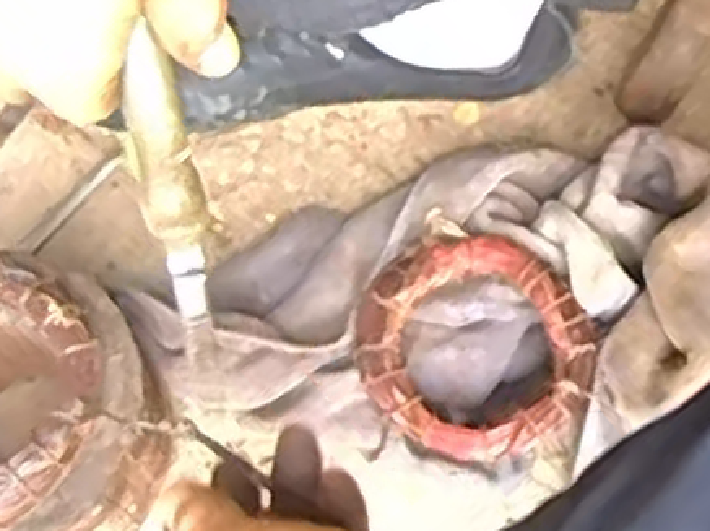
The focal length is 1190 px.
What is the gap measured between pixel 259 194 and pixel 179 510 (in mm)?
234

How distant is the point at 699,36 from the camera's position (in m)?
0.571

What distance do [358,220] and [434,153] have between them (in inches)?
2.49

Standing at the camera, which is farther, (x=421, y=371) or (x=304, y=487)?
(x=421, y=371)

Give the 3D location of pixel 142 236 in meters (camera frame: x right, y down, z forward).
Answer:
(-0.107, -0.015, 0.597)

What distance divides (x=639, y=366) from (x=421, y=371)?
9.9cm

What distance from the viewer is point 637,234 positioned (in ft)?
1.853

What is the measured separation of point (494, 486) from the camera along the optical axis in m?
0.563

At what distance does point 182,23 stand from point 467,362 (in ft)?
0.850

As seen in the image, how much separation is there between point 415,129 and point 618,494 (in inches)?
14.09

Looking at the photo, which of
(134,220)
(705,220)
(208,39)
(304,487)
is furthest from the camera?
(134,220)

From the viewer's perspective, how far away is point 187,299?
0.441m

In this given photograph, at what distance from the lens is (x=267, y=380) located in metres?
0.560

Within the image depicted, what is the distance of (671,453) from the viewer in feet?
0.920

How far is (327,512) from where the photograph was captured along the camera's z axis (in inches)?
17.21

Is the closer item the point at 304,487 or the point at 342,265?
the point at 304,487

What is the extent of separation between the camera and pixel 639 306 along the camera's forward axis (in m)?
0.548

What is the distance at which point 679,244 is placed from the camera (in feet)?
1.790

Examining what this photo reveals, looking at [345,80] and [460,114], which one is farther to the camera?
[460,114]

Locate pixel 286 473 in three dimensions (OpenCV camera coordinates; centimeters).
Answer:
(-2.5, 7.7, 44.5)

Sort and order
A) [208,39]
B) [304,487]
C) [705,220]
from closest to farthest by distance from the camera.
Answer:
[208,39]
[304,487]
[705,220]

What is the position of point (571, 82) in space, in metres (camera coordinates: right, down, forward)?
(0.114, -0.097, 0.631)

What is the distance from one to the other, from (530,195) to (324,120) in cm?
11.5
